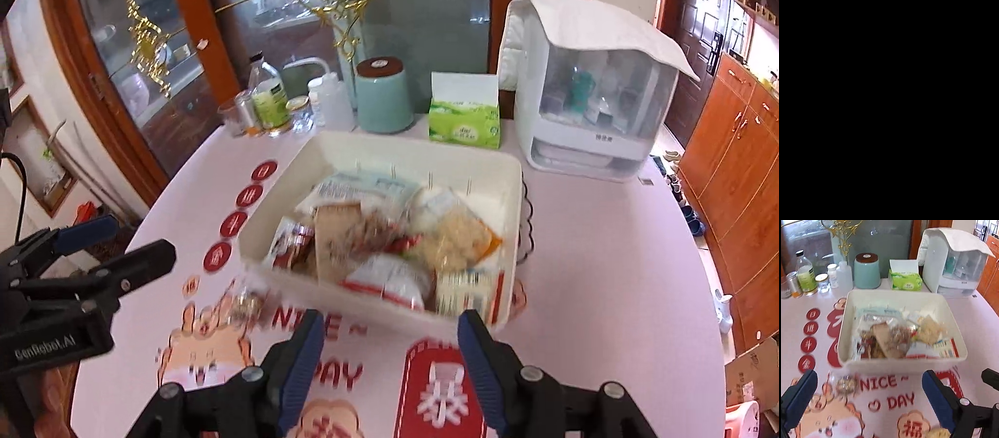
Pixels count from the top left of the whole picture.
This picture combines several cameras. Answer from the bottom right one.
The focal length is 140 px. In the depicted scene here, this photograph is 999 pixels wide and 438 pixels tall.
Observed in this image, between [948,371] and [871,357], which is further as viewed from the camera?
[948,371]

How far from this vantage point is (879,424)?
26.8 centimetres

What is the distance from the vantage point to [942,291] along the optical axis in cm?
56.0

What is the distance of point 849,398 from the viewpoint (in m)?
0.30

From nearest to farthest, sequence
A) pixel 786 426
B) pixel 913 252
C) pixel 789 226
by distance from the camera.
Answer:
pixel 786 426 → pixel 789 226 → pixel 913 252

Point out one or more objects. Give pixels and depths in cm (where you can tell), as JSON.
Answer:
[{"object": "green tissue box", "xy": [905, 279], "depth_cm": 54.7}, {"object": "teal canister", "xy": [867, 271], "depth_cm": 50.3}, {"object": "white dispenser", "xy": [954, 262], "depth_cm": 47.2}, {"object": "white bin", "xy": [903, 365], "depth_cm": 30.3}, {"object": "small clear-wrapped snack", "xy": [845, 385]}]

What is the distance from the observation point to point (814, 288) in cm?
52.0

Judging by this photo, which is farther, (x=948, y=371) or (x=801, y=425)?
(x=948, y=371)

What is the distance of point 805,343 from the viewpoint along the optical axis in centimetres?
37.8

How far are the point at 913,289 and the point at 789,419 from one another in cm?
58.6

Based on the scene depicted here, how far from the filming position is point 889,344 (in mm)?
340

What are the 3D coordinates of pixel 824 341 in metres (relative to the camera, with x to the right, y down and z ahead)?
(-0.194, 0.038, 0.391)

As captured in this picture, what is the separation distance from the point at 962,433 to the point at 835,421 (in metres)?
0.31

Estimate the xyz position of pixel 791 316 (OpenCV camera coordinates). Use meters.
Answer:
(-0.368, -0.049, 0.439)

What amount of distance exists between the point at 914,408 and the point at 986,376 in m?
0.22

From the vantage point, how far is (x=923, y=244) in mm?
508

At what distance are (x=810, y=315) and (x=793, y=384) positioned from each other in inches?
10.05

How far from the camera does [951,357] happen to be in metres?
0.35
